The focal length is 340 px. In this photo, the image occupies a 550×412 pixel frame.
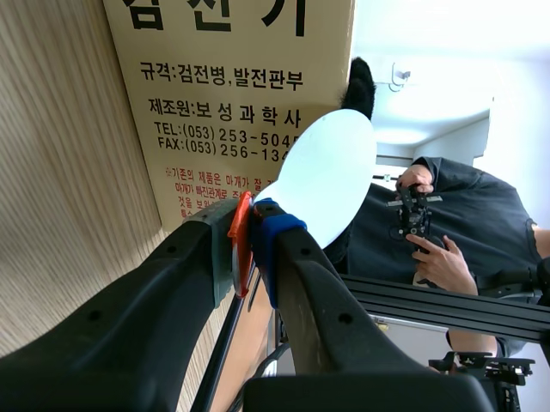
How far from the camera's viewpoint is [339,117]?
0.444ft

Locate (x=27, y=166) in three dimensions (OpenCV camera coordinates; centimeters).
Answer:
(-9.0, -1.3, 11.8)

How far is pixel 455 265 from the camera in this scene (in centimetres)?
78.4

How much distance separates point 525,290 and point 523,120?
7.254 ft

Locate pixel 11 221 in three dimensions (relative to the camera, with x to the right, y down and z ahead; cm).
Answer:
(-9.3, 0.6, 11.5)

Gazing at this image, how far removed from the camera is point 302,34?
4.85 inches

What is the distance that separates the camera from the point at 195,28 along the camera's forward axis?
132 mm

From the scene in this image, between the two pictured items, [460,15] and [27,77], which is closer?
[27,77]

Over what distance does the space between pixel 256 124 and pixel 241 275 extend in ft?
0.24

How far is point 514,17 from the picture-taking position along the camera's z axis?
6.509 ft

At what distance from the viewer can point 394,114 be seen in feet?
9.83

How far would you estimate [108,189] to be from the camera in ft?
0.53

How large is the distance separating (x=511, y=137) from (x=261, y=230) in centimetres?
305.0

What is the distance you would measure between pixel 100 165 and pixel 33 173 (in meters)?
0.04

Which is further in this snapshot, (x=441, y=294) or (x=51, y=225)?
(x=441, y=294)

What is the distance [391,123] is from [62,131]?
3.26 m

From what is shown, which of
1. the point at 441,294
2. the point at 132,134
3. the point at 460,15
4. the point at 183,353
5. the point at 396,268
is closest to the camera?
the point at 183,353

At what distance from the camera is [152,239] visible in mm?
210

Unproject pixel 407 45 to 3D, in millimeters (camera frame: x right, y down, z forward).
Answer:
(964, -1198, 2520)

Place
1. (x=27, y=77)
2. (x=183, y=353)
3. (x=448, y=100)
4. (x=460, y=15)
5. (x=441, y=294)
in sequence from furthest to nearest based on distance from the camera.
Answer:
1. (x=448, y=100)
2. (x=460, y=15)
3. (x=441, y=294)
4. (x=27, y=77)
5. (x=183, y=353)

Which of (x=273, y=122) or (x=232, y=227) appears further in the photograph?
(x=273, y=122)

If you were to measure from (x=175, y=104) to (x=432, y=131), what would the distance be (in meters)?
3.35

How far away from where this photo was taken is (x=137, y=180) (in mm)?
185
